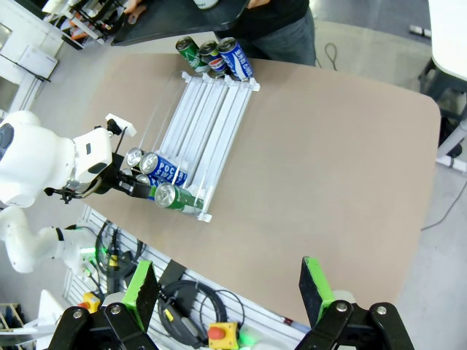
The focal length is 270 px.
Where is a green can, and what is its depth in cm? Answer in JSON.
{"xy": [172, 197], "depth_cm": 53.0}
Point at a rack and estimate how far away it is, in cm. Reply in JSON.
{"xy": [197, 141], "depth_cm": 69.9}
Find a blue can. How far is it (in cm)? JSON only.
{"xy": [230, 51], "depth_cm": 59.3}
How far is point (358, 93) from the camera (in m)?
0.572
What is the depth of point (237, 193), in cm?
63.0
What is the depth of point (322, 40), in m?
1.634
